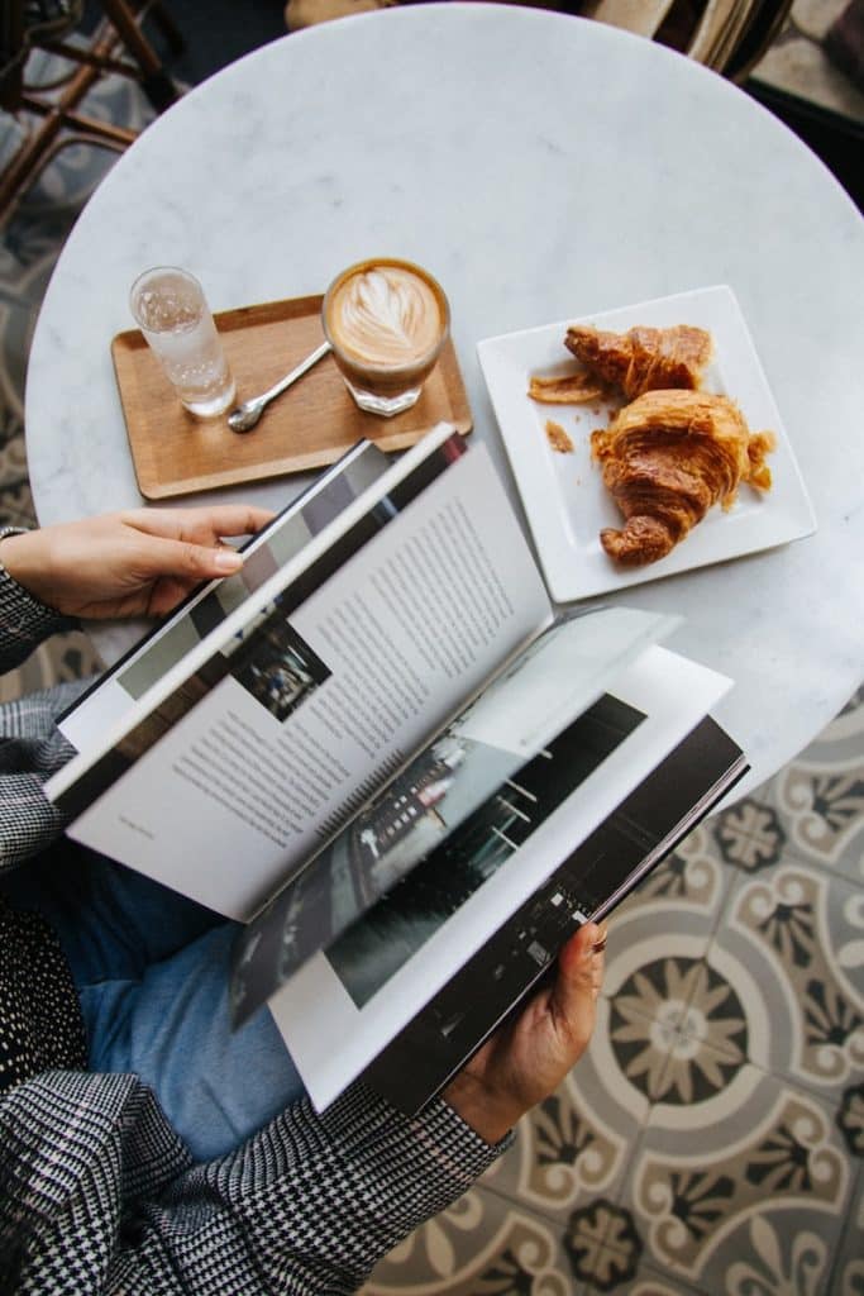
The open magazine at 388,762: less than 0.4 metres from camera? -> no
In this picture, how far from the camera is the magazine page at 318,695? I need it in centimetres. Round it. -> around 59 centimetres
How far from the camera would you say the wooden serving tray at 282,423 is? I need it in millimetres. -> around 786 millimetres
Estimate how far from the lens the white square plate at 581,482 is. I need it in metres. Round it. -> around 0.77 metres
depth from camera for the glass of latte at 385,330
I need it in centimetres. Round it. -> around 74 centimetres
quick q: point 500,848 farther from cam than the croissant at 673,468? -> no
